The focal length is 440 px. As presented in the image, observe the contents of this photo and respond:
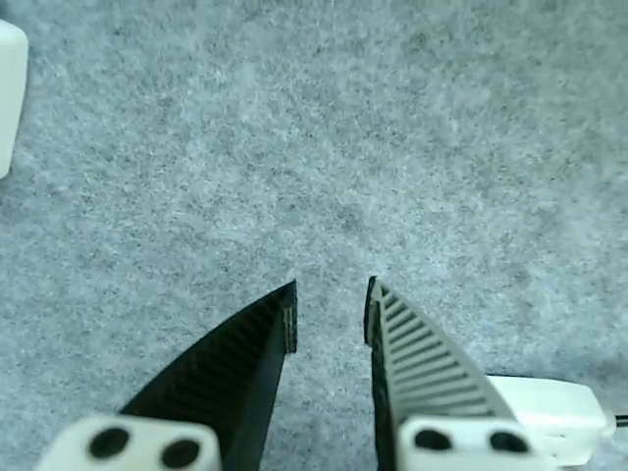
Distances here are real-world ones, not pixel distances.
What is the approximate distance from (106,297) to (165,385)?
8.9 centimetres

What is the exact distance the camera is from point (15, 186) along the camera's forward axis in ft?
0.481

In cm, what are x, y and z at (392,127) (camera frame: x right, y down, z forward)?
(2.4, -3.4, 13.7)

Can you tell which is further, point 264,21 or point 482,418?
point 264,21

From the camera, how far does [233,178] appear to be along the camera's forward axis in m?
0.144

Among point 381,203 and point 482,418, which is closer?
point 482,418

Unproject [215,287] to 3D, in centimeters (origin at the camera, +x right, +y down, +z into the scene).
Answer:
(-3.6, 1.9, 16.1)

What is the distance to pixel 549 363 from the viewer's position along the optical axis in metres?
0.174

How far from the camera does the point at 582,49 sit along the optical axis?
12.8 cm

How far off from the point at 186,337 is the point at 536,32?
15.4cm

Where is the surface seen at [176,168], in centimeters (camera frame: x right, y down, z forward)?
(-4.4, -2.2, 14.3)

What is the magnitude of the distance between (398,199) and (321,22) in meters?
0.059

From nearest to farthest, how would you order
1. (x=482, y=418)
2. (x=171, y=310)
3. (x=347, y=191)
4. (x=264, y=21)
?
(x=482, y=418)
(x=264, y=21)
(x=347, y=191)
(x=171, y=310)

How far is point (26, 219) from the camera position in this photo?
0.496 ft

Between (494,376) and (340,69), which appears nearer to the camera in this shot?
(340,69)

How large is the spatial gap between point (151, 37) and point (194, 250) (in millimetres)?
68

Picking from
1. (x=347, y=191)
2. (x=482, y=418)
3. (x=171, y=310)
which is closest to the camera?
(x=482, y=418)

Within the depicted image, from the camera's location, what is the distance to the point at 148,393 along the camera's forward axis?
0.282ft

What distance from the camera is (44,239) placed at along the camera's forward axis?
6.07 inches

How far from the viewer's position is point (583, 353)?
17.2 cm

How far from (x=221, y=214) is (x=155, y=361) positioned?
71mm

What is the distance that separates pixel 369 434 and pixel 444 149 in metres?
0.124

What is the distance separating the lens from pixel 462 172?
14.3 cm
